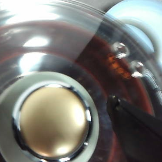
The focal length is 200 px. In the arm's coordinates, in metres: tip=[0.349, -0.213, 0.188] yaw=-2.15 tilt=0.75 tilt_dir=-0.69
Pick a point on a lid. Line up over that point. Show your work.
Lid: pixel (41, 44)
Going straight down, the gripper lands at: (52, 101)
Error right in the picture ≈ -0.007 m
Error up in the picture ≈ 0.074 m
Picture right, in the arm's axes = (cos(yaw), sin(yaw)) = (cos(-2.15), sin(-2.15)) = (-0.547, -0.837)
Picture up, in the arm's axes = (-sin(yaw), cos(yaw)) = (0.837, -0.547)
Move = error right × picture right + error up × picture up = -0.007 × (-0.547, -0.837) + 0.074 × (0.837, -0.547) = (0.066, -0.035) m
New position = tip + move = (0.349, -0.213) + (0.066, -0.035) = (0.415, -0.248) m
Distance to move = √(0.066² + (-0.035)²) = 0.075 m
Lined up before the move (within 0.02 m)? 0.075 ≥ 0.02, so no
